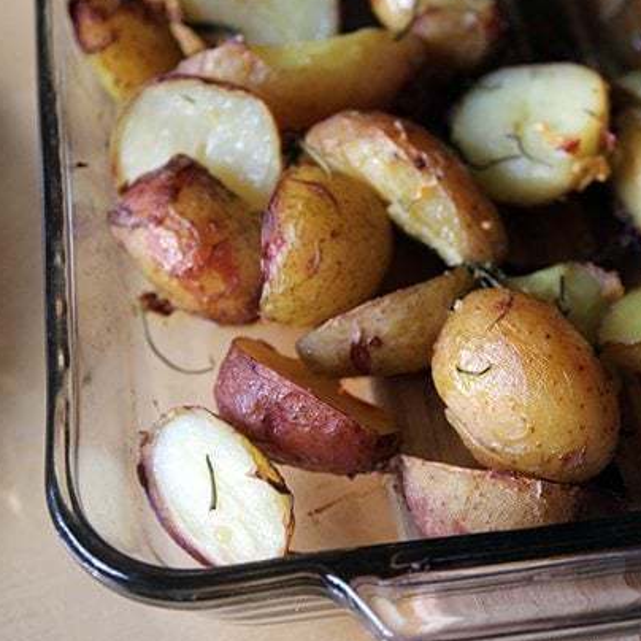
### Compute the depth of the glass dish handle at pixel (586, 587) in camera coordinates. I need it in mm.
Maybe 450 mm.

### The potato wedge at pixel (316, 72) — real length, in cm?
I make the potato wedge at pixel (316, 72) about 6.3 cm.

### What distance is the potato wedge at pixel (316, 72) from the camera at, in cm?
52.6 cm or so.

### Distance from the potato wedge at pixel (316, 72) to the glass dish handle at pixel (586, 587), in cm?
Somewhere around 16.1 cm.

